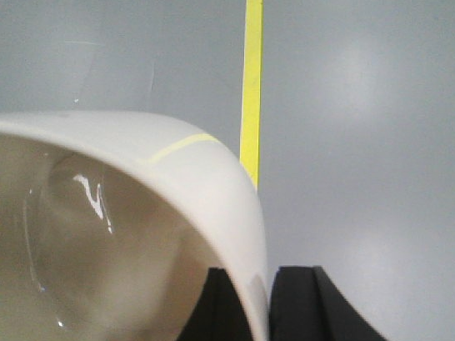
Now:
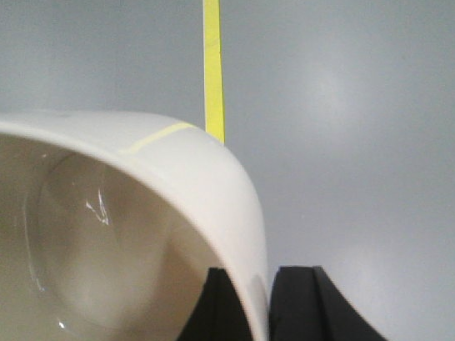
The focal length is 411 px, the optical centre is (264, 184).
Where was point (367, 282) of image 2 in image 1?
[384, 216]
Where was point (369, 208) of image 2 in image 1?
[391, 153]
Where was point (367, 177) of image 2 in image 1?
[392, 126]
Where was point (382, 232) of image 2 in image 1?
[402, 174]
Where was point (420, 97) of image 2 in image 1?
[449, 59]
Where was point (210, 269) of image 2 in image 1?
on the gripper
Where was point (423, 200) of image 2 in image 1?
[443, 149]
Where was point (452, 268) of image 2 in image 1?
out of view
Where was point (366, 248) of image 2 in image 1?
[385, 187]
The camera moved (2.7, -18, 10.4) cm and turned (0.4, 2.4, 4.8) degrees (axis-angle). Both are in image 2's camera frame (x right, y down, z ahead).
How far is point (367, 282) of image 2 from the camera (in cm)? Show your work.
Match in image 1: (384, 216)
Lens distortion: small
Without the rotation = (384, 216) rotated by (-0.4, -2.4, -4.8) degrees = (368, 209)
Shift in y = 209 - 282 = -73 px
Pixels from centre = 209 - 184 = 25 px
Depth = (focal length * move down - pixels from centre * move ahead) / shift = (411 * (-18) - 25 * 10.4) / (-73) = (-7398 - 260) / (-73) = -7658 / (-73) = 104.9 cm
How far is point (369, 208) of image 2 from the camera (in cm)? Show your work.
Match in image 1: (391, 153)
Lens distortion: small
Without the rotation = (391, 153) rotated by (-0.4, -2.4, -4.8) degrees = (369, 147)
Shift in y = 147 - 208 = -61 px
Pixels from centre = 147 - 184 = -37 px
Depth = (focal length * move down - pixels from centre * move ahead) / shift = (411 * (-18) - (-37) * 10.4) / (-61) = (-7398 - (-384.8)) / (-61) = -7013.2 / (-61) = 115.0 cm
